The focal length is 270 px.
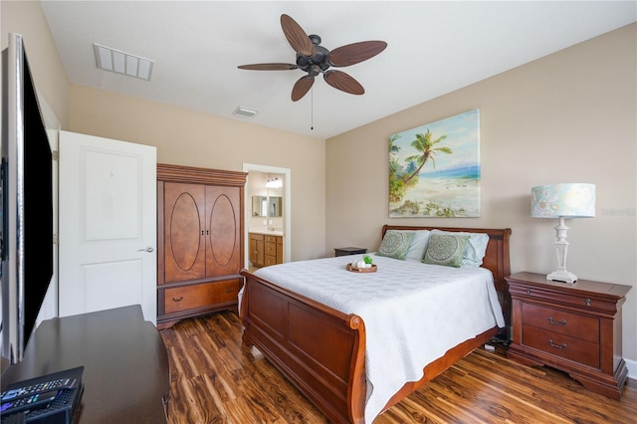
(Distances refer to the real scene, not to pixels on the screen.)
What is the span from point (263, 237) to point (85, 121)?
3677 mm

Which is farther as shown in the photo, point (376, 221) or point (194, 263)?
point (376, 221)

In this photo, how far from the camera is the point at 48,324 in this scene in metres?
1.38

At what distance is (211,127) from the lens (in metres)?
4.03

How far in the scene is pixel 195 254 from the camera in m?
3.30

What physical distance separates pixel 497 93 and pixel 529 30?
29.1 inches

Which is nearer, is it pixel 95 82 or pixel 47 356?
pixel 47 356

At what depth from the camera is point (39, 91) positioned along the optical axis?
1.92m

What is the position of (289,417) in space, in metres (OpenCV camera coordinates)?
(-0.19, 1.30, 1.72)

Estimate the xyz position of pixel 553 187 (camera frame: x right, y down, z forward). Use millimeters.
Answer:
(1903, -197, 2203)

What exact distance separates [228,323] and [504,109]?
3863 millimetres

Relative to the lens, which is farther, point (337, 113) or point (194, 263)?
point (337, 113)

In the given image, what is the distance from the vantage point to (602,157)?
7.59 ft

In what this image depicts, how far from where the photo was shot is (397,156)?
3.90 meters

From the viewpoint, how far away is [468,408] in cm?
180

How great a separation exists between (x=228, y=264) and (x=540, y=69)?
13.2 ft

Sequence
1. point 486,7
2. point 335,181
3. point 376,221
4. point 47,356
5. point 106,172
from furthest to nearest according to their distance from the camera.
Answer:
1. point 335,181
2. point 376,221
3. point 106,172
4. point 486,7
5. point 47,356

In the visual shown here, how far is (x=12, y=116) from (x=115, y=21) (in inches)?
88.5

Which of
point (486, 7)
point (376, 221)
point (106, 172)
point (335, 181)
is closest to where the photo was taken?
point (486, 7)

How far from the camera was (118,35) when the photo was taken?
7.48ft

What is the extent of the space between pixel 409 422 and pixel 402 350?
0.46 metres

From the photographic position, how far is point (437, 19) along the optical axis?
2.14 meters

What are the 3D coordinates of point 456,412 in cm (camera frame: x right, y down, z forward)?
(89, 130, 176)
